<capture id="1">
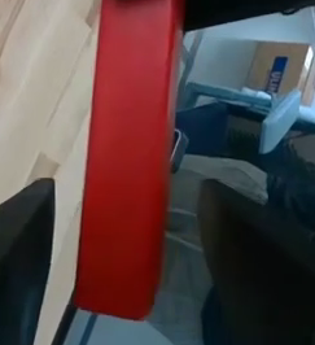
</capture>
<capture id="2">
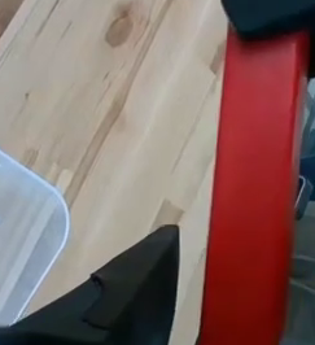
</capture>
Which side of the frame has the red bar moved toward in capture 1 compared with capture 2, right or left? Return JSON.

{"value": "left"}

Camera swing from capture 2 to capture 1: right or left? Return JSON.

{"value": "right"}

